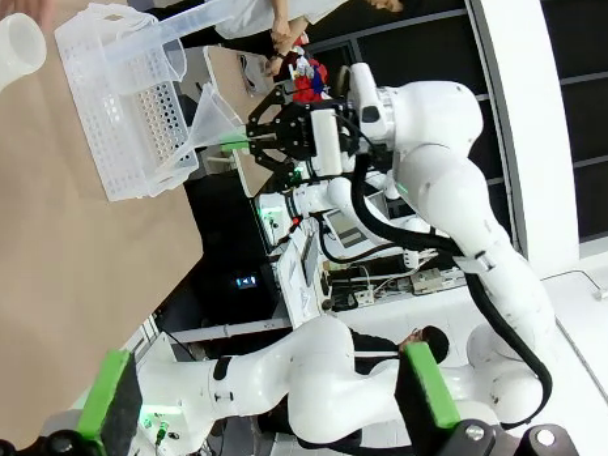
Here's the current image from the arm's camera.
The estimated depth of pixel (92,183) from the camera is 60.1 centimetres.
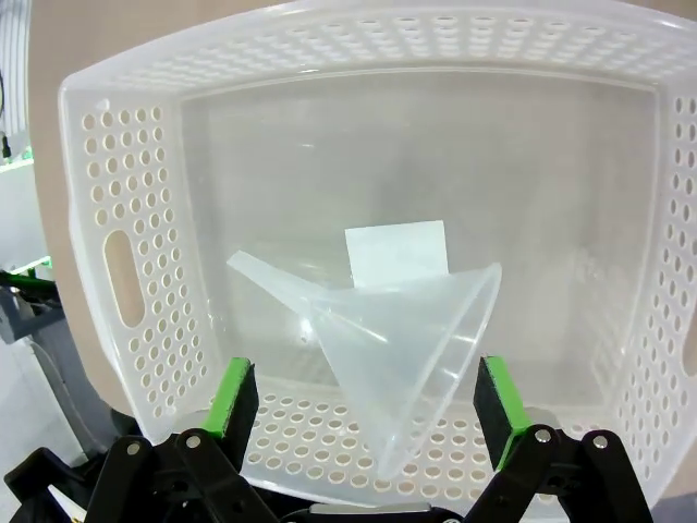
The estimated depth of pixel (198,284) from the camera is 23.9 centimetres.
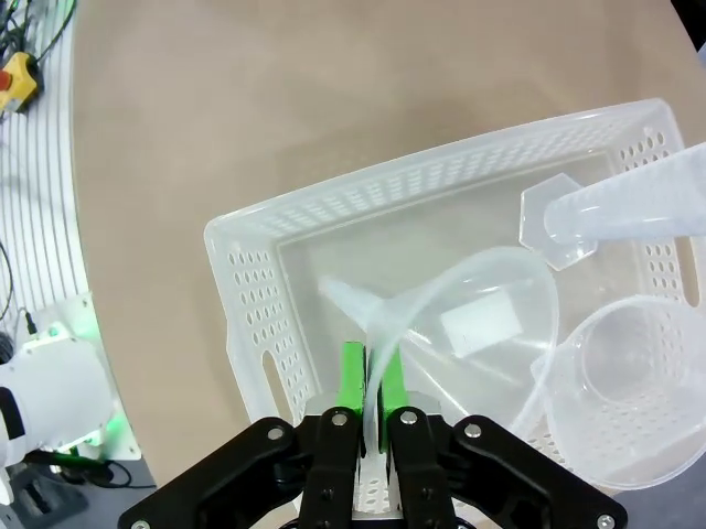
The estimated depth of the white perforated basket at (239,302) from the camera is 21.6 centimetres.
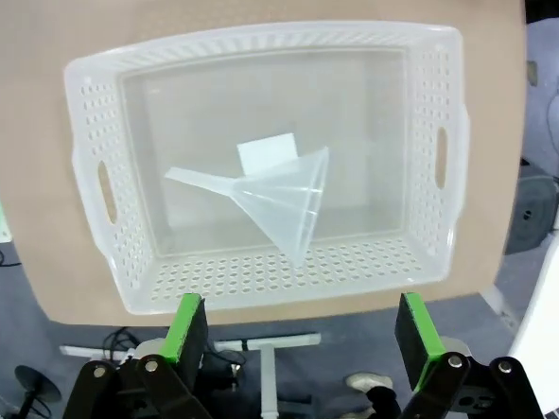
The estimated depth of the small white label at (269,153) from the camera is 30.1 centimetres.
